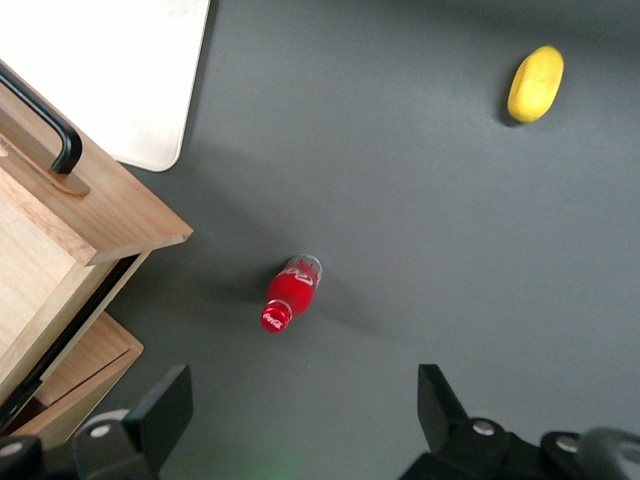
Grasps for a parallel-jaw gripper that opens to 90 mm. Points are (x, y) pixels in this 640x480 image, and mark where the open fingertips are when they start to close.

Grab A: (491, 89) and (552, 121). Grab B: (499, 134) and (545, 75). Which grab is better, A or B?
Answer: A

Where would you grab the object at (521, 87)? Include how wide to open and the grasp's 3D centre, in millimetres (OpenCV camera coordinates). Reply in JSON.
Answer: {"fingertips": [[497, 80], [564, 86]], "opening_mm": 83, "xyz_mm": [261, -198, 482]}

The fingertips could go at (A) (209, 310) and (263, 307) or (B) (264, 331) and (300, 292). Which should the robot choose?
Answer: B

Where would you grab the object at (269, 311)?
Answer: [[258, 298], [300, 320]]

